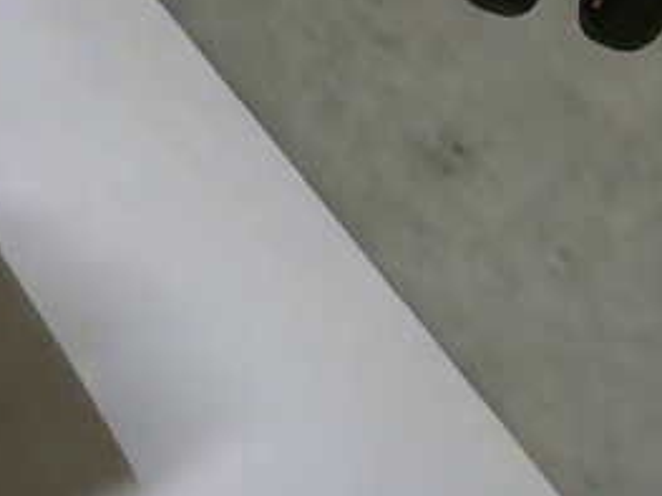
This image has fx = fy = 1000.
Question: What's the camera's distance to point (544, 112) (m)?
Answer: About 0.535 meters from the camera.

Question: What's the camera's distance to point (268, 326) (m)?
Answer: About 0.477 meters from the camera.

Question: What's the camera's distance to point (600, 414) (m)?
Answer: About 0.550 meters from the camera.

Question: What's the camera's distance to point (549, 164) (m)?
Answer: About 0.538 meters from the camera.

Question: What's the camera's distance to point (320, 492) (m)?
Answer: About 0.441 meters from the camera.

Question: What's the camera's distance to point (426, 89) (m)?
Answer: About 0.550 meters from the camera.

